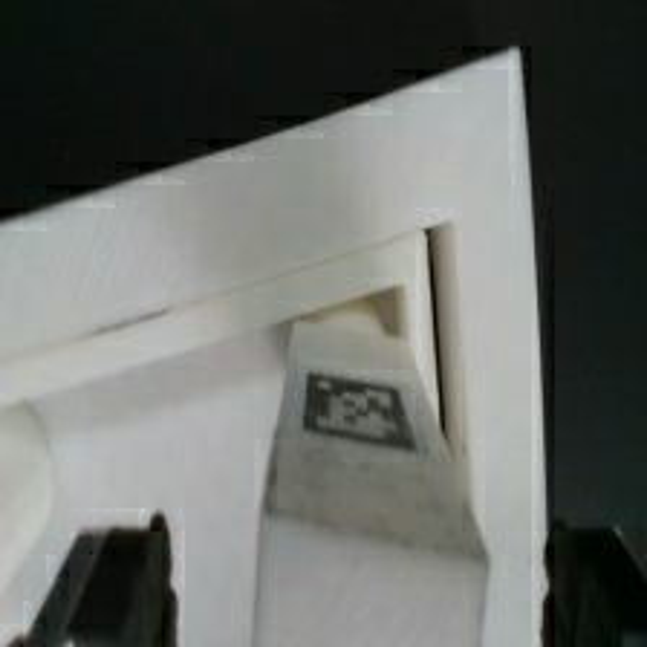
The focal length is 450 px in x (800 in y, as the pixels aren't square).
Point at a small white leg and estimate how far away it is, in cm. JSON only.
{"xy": [362, 434], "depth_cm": 8.4}
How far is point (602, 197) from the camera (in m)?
0.144
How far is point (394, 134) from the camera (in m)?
0.117
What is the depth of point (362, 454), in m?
0.079
